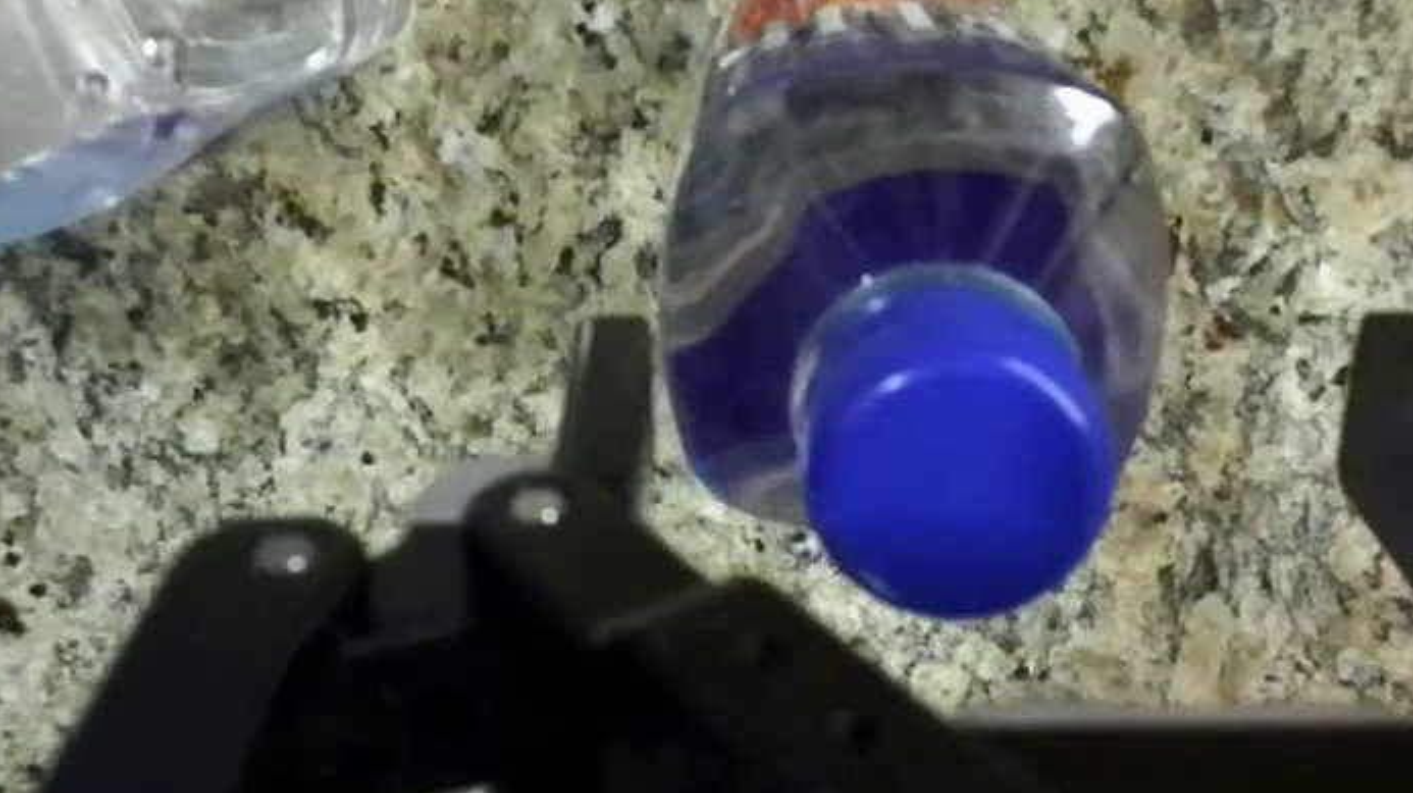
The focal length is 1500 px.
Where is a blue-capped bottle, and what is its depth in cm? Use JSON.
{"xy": [951, 467], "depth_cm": 14.0}
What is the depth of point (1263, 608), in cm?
34.1
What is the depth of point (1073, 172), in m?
0.17
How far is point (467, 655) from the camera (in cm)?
11.4
